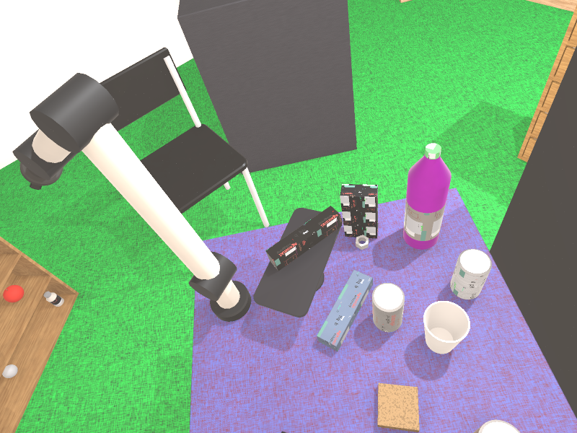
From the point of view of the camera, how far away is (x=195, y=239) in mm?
768

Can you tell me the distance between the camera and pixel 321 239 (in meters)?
0.92

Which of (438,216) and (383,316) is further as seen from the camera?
(438,216)

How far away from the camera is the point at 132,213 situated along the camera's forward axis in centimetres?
223.9

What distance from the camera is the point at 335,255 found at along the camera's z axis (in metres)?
1.03

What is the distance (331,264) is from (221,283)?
0.30 meters

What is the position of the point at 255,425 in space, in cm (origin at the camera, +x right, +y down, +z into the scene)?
(-6.9, 44.0, 81.5)

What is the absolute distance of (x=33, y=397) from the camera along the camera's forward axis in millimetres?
1678

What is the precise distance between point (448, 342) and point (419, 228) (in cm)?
27.9

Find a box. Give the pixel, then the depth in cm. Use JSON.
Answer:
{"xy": [398, 407], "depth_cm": 76.4}

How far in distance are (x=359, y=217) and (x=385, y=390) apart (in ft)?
1.30

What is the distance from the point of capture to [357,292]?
91.1 cm

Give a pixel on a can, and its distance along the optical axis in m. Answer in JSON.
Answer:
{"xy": [470, 273], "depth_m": 0.801}

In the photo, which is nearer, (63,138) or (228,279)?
(63,138)

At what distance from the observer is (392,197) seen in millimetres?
1962

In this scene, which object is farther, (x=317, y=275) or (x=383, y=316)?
(x=317, y=275)

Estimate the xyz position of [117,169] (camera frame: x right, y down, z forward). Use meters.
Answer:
(-0.264, -0.072, 0.596)

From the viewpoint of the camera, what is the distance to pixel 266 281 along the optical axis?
89.1cm

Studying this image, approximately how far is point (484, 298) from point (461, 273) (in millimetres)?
120
